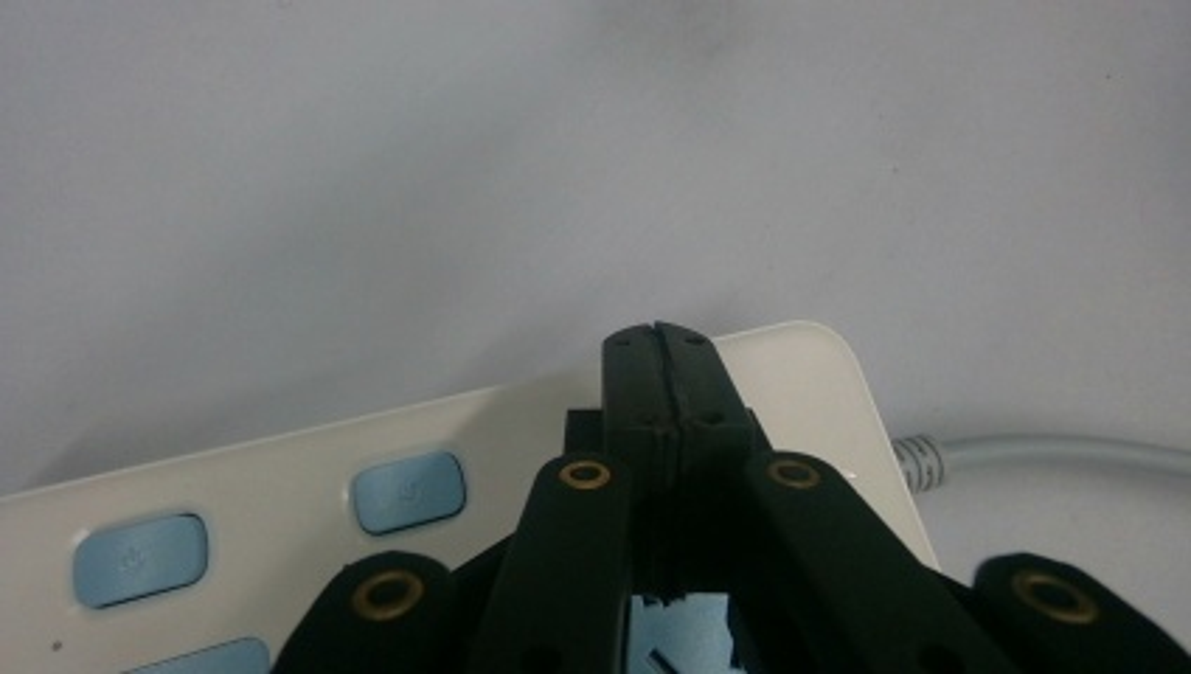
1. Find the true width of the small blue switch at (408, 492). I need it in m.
The small blue switch at (408, 492) is roughly 0.011 metres across.
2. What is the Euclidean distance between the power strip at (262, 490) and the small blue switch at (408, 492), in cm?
Straight-line distance, the power strip at (262, 490) to the small blue switch at (408, 492): 2.4 centimetres.
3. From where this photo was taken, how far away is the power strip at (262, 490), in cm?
The distance between the lens and the power strip at (262, 490) is 10.3 centimetres.
